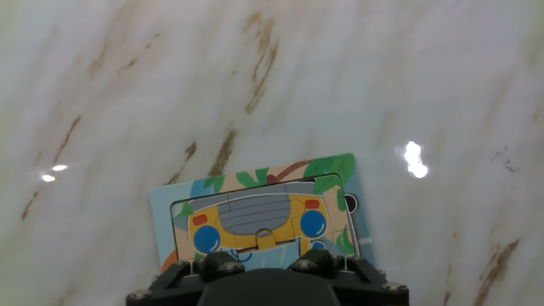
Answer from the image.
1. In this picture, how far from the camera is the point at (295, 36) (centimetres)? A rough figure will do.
28 cm
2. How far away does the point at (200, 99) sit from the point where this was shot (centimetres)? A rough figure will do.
28 cm
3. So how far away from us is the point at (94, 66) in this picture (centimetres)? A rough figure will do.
28 cm
